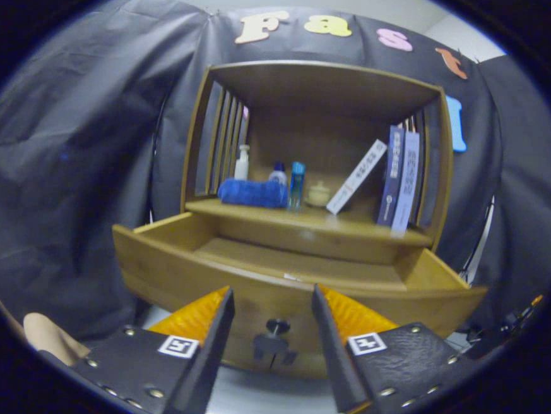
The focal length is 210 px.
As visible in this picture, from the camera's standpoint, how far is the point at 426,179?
389 mm

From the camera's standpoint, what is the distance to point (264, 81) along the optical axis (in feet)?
1.48

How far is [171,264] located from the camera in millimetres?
209

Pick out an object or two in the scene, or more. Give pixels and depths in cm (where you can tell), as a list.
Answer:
- cabinet [317,88]: 46.4 cm
- drawer knob [277,325]
- white bottle [242,162]: 65.4 cm
- small cream jar [318,193]: 59.7 cm
- small blue-capped bottle [278,174]: 67.1 cm
- white book [356,176]: 49.8 cm

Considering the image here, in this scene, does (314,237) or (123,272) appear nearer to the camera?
(123,272)

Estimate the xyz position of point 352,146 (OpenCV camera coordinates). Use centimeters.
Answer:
(26.9, -24.2, 66.1)

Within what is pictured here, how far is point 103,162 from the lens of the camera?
0.51 m

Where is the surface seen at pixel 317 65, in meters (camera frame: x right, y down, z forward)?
(0.090, -0.353, 0.340)

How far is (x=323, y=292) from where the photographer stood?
0.13 m

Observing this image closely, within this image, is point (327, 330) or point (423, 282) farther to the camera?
point (423, 282)

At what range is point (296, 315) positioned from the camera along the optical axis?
0.17 m

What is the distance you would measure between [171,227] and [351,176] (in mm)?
445

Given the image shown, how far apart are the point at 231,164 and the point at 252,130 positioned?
0.20 meters

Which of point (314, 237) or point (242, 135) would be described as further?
point (242, 135)

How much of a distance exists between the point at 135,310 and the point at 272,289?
86.1cm

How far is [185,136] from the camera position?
0.72 metres

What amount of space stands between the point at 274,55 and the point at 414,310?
1.06 meters

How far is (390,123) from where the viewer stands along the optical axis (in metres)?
0.59
